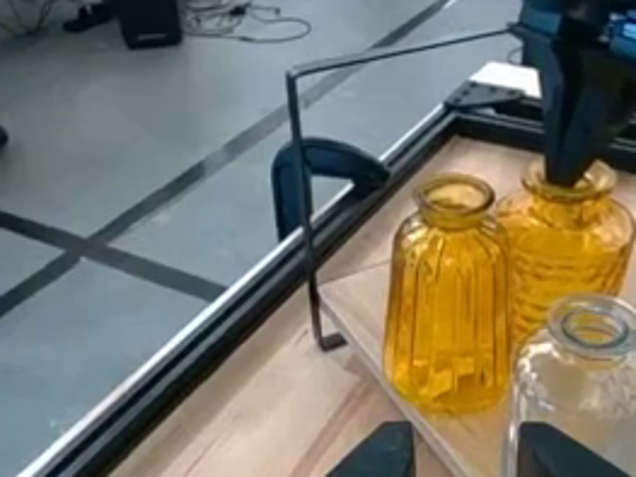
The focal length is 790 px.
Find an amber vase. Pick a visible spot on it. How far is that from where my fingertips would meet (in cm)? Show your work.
Where the fingertips would meet: pixel (476, 458), depth ≈ 11.0 cm
Amber vase: pixel (443, 330), depth ≈ 36.9 cm
Forward = object depth − fingertip depth = 36.9 − 11.0 = 25.9 cm
Right of the fingertips ≈ 0.9 cm
Down from the fingertips ≈ -1.5 cm
Distance = √(forward² + right² + down²) = √(25.9² + 0.9² + (-1.5)²) = 26.0 cm
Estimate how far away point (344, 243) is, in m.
0.59
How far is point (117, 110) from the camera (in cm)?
286.0
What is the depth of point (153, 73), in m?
3.13
